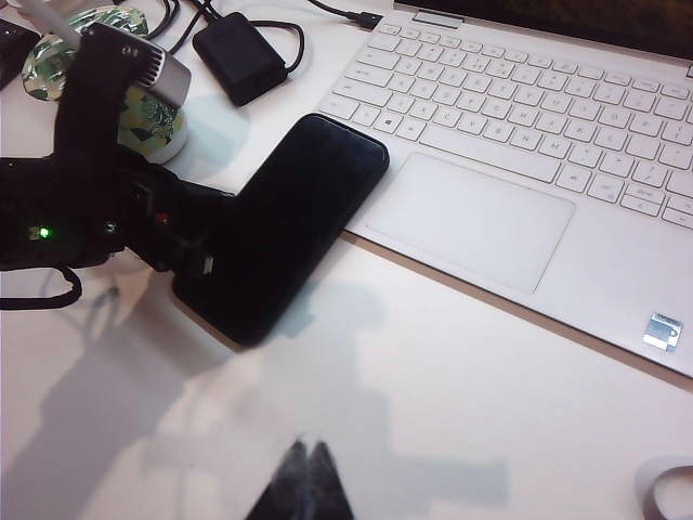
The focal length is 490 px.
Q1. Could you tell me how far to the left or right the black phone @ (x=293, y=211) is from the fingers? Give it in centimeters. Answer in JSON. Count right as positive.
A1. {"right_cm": -3.6}

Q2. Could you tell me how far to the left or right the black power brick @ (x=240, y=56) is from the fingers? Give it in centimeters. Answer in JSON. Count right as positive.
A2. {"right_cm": -9.3}

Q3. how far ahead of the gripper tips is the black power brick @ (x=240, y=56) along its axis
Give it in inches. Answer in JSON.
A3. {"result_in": 14.9}

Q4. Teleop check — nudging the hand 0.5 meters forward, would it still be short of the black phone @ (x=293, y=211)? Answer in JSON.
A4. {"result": false}

